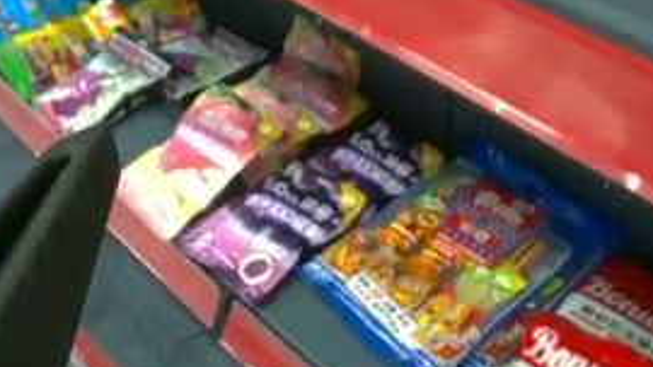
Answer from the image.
Q1. Camera-wise, pixel <574, 334> or pixel <185, 177>, which is closer?
A1. pixel <574, 334>

Q2. Camera distance of pixel <22, 59>? Use cm. Leave out the unit.
A2. 92.7

Q3. From the camera's point of view, how much farther is pixel <405, 184> than pixel <637, 117>? Use cm. Leave out the unit.
A3. 53.3

Q4. How far into the scene is pixel <504, 232>, counting from the camera? Use cm. Leave out the unit.
A4. 68.7

Q5. What's the camera's distance to pixel <489, 356>? Use cm. Leave out the unit.
A5. 61.8

Q6. how far away is pixel <489, 356> from pixel <637, 117>
Use cm. Leave out the unit.
A6. 41.2

